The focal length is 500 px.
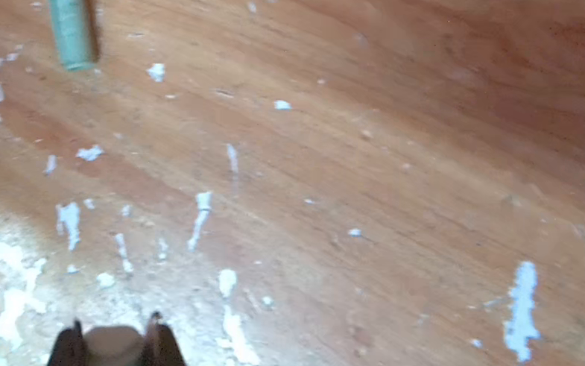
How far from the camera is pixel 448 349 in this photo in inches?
8.04

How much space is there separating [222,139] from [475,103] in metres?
0.08

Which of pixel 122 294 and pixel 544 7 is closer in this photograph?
pixel 544 7

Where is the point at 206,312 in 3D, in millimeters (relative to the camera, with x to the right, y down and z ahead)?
(-35, 47, 210)

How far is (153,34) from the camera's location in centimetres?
19.5

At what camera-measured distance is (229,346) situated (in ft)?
0.69

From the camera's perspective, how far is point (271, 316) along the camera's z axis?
0.21 meters

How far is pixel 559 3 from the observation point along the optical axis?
7.28 inches

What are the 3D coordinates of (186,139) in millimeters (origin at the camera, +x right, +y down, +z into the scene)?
(-41, -15, 200)

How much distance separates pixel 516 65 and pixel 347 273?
0.275 ft

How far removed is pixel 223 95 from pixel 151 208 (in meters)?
0.05

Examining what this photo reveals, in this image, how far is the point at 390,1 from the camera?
0.614ft

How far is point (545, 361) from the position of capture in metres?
0.20

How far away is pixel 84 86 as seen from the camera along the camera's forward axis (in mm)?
200

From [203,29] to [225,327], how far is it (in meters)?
0.11

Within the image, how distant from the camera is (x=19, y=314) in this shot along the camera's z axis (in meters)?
0.22

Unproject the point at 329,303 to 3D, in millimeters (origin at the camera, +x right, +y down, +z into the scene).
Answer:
(9, 38, 205)

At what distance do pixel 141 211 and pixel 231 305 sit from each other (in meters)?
0.05

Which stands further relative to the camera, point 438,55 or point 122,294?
point 122,294

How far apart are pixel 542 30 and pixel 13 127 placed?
0.659ft
